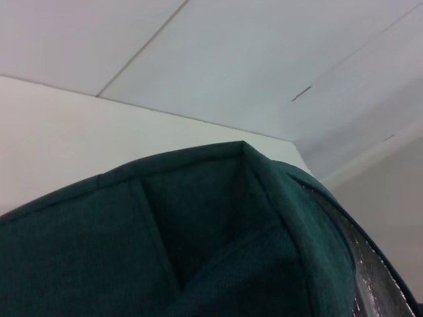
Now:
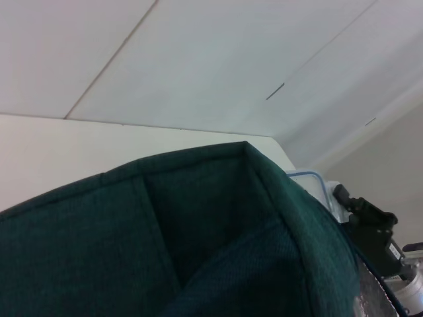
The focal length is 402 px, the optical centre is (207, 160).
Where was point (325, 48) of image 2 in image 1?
[355, 54]
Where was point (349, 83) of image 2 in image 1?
[375, 94]
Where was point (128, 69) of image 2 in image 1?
[163, 53]
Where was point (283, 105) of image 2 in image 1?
[307, 110]
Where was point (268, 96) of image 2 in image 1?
[293, 99]
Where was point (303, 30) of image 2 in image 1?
[337, 33]
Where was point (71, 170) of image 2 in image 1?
[99, 146]
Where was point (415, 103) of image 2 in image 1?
out of view
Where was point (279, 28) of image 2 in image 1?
[314, 27]
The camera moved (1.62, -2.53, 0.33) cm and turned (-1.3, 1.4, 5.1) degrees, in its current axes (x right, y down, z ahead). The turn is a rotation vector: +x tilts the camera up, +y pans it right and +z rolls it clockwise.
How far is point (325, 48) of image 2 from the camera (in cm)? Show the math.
Same point in image 1: (355, 54)
Lens distortion: small
Without the rotation = (355, 54) rotated by (1.3, -1.4, -5.1) degrees = (335, 33)
Shift in y = 33 − 48 = -15 px
Pixels from centre = 33 − 160 = -127 px
Depth = (focal length × move down − pixels from centre × move ahead) ÷ shift = (402 × (-2.53) − (-127) × 0.33) ÷ (-15) = (-1017.06 − (-41.91)) ÷ (-15) = -975.15 ÷ (-15) = 65.0 cm
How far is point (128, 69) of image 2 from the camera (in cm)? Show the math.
Same point in image 1: (163, 53)
Lens distortion: small
Without the rotation = (163, 53) rotated by (1.3, -1.4, -5.1) degrees = (143, 48)
Shift in y = 48 − 69 = -21 px
Pixels from centre = 48 − 160 = -112 px
Depth = (focal length × move down − pixels from centre × move ahead) ÷ shift = (402 × (-2.53) − (-112) × 0.33) ÷ (-21) = (-1017.06 − (-36.96)) ÷ (-21) = -980.1 ÷ (-21) = 46.7 cm
